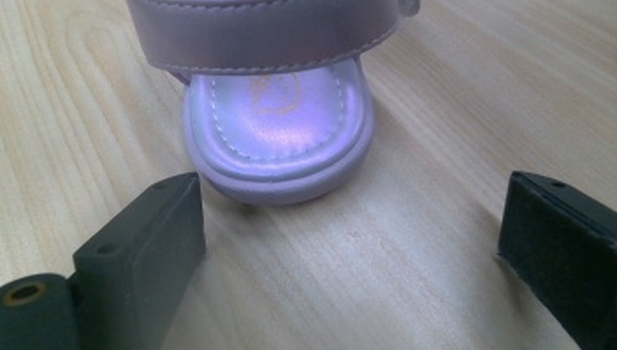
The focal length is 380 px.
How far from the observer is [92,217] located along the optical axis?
110 millimetres

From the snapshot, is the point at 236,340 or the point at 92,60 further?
the point at 92,60

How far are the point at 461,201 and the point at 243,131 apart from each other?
0.06 m

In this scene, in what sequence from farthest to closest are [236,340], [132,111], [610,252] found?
[132,111]
[236,340]
[610,252]

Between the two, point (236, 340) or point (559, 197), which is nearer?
point (559, 197)

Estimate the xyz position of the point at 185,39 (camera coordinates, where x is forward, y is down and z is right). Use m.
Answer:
(0.072, -0.026, -0.023)

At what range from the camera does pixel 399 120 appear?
0.400 feet

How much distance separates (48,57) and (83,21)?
2.0 cm

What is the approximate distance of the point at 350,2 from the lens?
6.7 centimetres

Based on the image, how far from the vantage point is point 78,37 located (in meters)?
0.14

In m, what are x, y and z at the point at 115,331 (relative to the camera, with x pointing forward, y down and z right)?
(0.062, 0.025, -0.031)

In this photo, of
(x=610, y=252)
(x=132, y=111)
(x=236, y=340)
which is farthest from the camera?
(x=132, y=111)

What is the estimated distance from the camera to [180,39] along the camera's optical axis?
0.238ft

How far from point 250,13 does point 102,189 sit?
78 millimetres

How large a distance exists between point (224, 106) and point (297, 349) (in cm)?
6.6

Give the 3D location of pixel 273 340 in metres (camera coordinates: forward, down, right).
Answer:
(0.093, 0.040, -0.008)

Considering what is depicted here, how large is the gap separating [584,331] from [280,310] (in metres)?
0.06

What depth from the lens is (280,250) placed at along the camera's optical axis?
4.07 inches

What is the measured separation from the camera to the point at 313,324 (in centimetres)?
9.4

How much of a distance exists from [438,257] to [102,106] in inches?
4.58

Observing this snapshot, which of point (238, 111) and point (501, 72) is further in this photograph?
point (501, 72)

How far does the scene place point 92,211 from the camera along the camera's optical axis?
0.11 meters

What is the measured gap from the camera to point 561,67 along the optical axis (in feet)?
0.43
